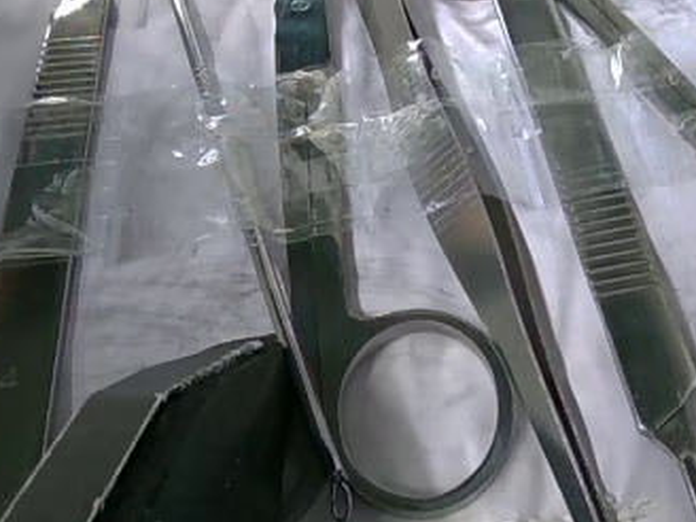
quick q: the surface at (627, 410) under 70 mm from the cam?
no
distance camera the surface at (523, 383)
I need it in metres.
approximately 0.103 m
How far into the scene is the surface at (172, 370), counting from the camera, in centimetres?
approximately 8.5 cm
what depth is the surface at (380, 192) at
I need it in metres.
approximately 0.126 m
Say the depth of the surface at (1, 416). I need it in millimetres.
approximately 107 mm
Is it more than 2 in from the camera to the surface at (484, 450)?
yes
